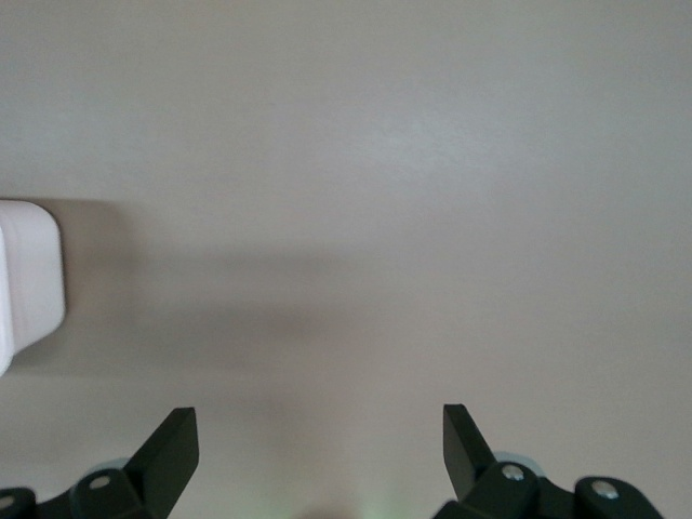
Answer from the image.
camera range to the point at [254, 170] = 57.5 cm
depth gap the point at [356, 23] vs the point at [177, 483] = 40.7 cm
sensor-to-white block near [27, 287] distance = 51.7 cm
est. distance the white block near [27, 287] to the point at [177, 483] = 52.1 cm
